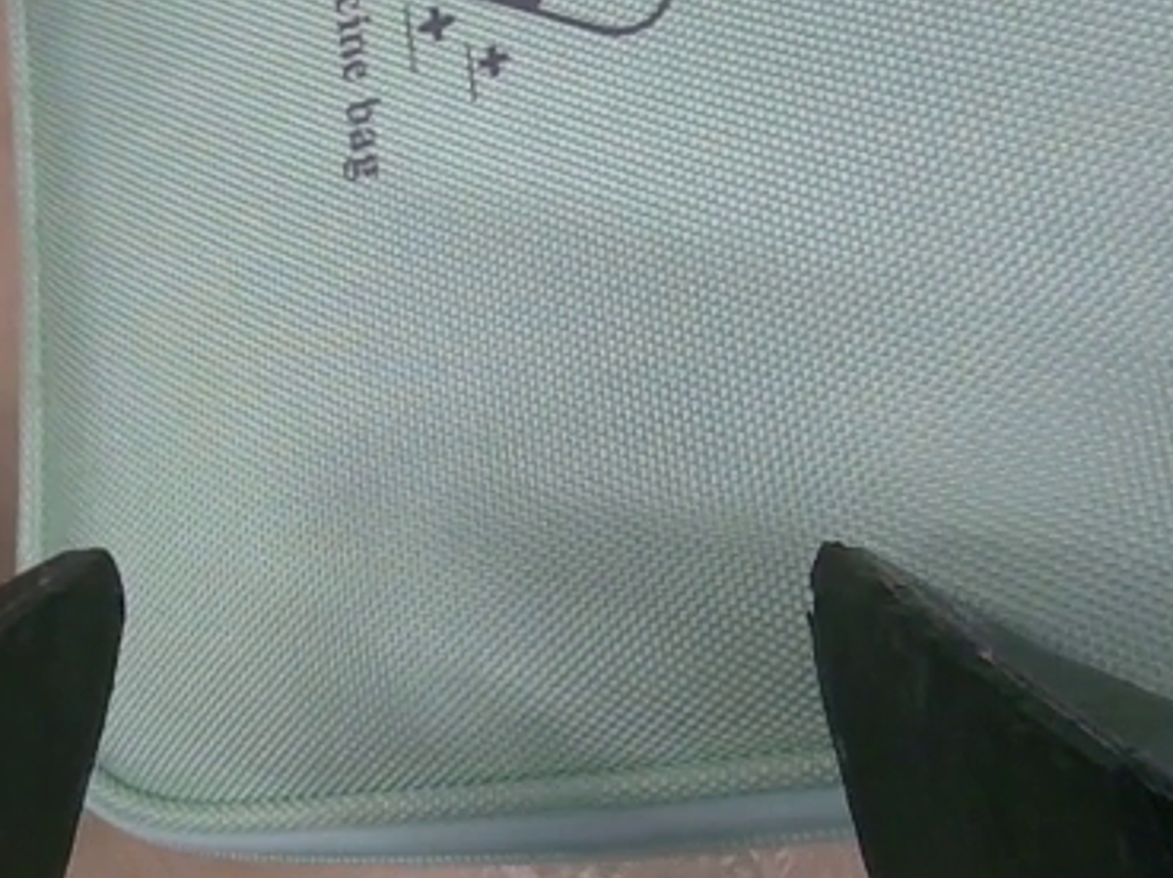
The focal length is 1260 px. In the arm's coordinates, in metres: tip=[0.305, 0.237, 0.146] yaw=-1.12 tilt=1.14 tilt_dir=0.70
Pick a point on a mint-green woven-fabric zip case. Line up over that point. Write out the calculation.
Mint-green woven-fabric zip case: at (653, 119)
Going straight down, the gripper lands at: (572, 593)
Offset right in the picture ~ 0.015 m
Offset up in the picture ~ 0.068 m
Picture right, in the arm's axes = (cos(yaw), sin(yaw)) = (cos(-1.12), sin(-1.12)) = (0.436, -0.900)
Picture up, in the arm's axes = (-sin(yaw), cos(yaw)) = (0.900, 0.436)
Move = offset right * picture right + offset up * picture up = 0.015 * (0.436, -0.900) + 0.068 * (0.900, 0.436) = (0.068, 0.016) m
Goal = tip + move = (0.305, 0.237) + (0.068, 0.016) = (0.373, 0.253) m
Distance to move = sqrt(0.068**2 + 0.016**2) = 0.070 m
Lined up to begin with (within 0.02 m)? 0.070 >= 0.02, so no
